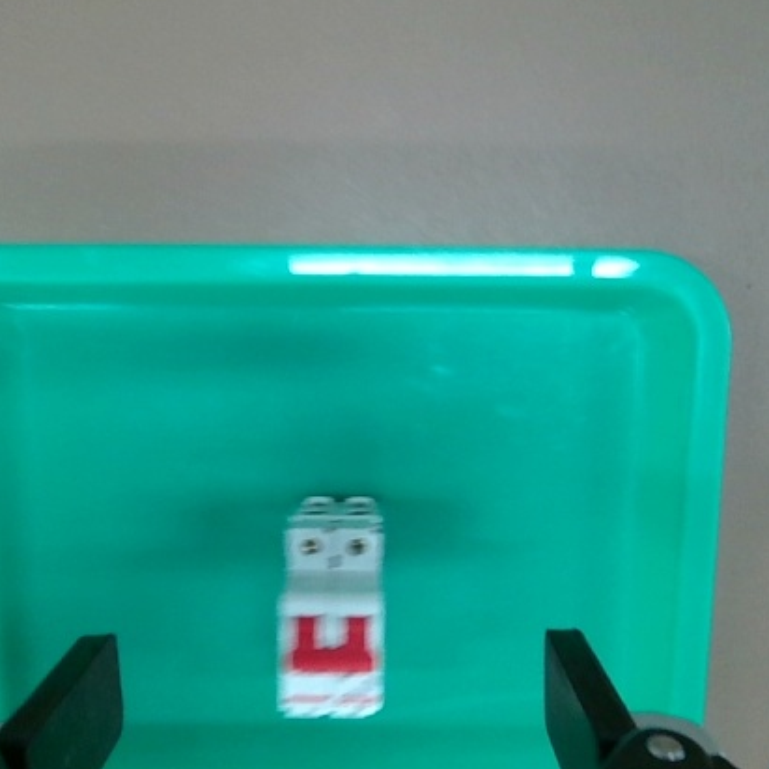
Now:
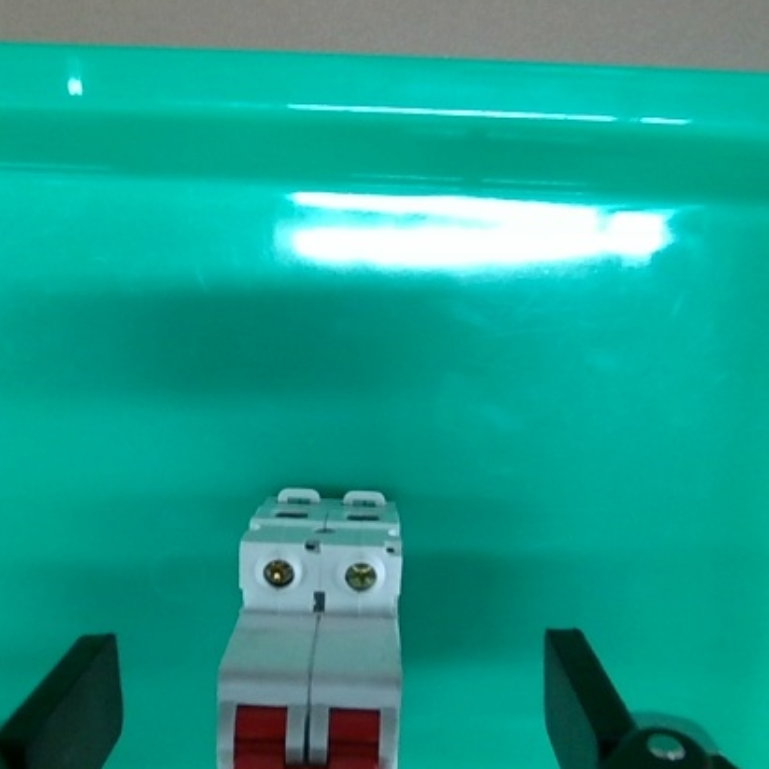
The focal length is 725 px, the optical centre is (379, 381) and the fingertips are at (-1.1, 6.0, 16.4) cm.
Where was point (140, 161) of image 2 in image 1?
[220, 300]
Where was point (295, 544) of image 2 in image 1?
[317, 529]
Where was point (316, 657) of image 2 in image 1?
[333, 590]
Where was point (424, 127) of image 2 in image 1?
[389, 283]
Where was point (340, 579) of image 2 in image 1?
[346, 548]
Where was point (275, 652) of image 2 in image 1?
[309, 588]
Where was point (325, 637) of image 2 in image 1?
[338, 579]
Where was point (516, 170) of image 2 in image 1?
[450, 300]
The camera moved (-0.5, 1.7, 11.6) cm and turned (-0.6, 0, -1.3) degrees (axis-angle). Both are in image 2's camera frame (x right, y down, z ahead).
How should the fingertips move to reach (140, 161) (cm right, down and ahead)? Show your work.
Same point in image 1: (220, 300)
Lens distortion: small
Corrected for the turn = (220, 300) rotated by (0.6, 0, 1.3) degrees = (222, 289)
Parallax in y = 289 − 161 = 128 px
Pixels from centre = 289 − 381 = -92 px
Depth = (focal length × move down − pixels from centre × move ahead) ÷ parallax = (725 × 1.7 − (-92) × 11.6) ÷ 128 = (1232.5 − (-1067.2)) ÷ 128 = 2299.7 ÷ 128 = 18.0 cm
Right of the camera = (x − centre x) × depth ÷ focal length = (140 − 379) × 18.0 ÷ 725 = -5.9 cm
Down from the camera = (y − centre y) × depth ÷ focal length = (161 − 381) × 18.0 ÷ 725 = -5.5 cm
Offset = (right, down, depth) − fingertips = (-5.9, -5.5, 18.0) − (-1.1, 6.0, 16.4) = (-4.8, -11.5, 1.6) cm
Between the fingers? no
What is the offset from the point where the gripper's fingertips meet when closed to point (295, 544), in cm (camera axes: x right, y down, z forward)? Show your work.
Same point in image 1: (317, 529)
Lens distortion: small
Corrected for the turn = (317, 529) rotated by (0.6, 0, 1.3) degrees = (314, 520)
Parallax in y = 520 − 544 = -24 px
Pixels from centre = 520 − 381 = 139 px
Depth = (focal length × move down − pixels from centre × move ahead) ÷ parallax = (725 × 1.7 − 139 × 11.6) ÷ (-24) = (1232.5 − 1612.4) ÷ (-24) = -379.9 ÷ (-24) = 15.8 cm
Right of the camera = (x − centre x) × depth ÷ focal length = (295 − 379) × 15.8 ÷ 725 = -1.8 cm
Down from the camera = (y − centre y) × depth ÷ focal length = (544 − 381) × 15.8 ÷ 725 = 3.6 cm
Offset = (right, down, depth) − fingertips = (-1.8, 3.6, 15.8) − (-1.1, 6.0, 16.4) = (-0.7, -2.4, -0.6) cm
Between the fingers? no
